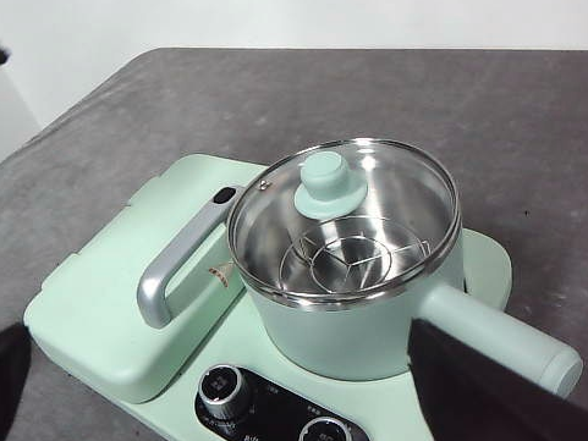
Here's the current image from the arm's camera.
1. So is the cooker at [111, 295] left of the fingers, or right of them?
Left
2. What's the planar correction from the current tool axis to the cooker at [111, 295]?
0.093 m to the left, then 0.172 m down
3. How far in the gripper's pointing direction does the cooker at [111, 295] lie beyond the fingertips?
~0.313 m
